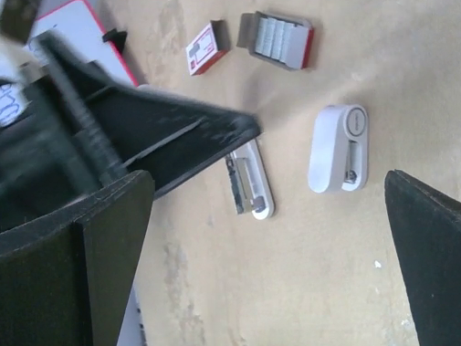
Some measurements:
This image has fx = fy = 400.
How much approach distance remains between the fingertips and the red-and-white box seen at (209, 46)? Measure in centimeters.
about 26.6 cm
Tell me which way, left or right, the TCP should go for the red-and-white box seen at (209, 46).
left
